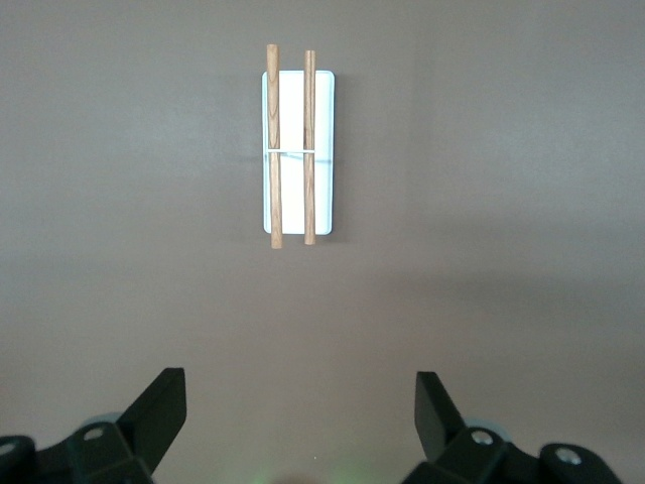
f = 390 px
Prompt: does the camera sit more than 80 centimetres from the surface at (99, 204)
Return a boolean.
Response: False

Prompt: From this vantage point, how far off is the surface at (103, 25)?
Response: Somewhere near 57.9 centimetres.

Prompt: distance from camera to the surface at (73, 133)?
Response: Looks like 60.9 centimetres.

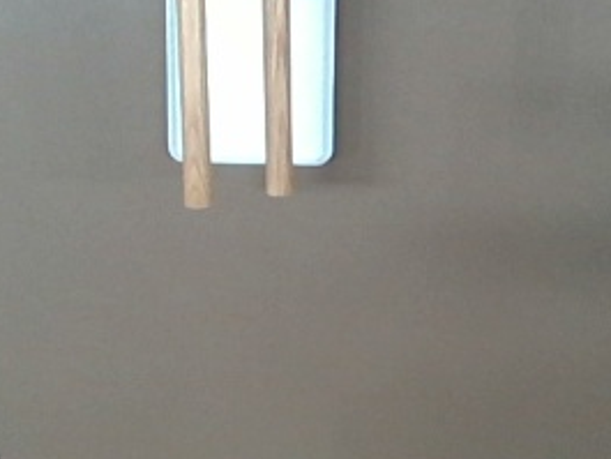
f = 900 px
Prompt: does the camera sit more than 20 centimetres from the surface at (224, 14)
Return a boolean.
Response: True

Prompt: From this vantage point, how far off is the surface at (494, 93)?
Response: Somewhere near 55.9 centimetres.

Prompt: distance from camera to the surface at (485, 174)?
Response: Looks like 57.3 centimetres.

